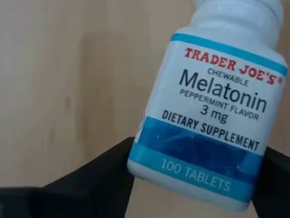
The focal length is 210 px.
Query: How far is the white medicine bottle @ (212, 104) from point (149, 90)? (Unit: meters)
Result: Roughly 0.075 m
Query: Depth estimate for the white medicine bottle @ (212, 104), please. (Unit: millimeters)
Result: Roughly 73 mm
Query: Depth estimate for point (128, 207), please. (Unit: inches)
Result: Roughly 5.6 in
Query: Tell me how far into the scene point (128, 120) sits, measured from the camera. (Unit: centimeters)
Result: Roughly 14.6 cm
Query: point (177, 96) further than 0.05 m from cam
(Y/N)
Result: Y
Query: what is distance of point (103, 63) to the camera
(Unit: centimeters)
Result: Roughly 15.0 cm
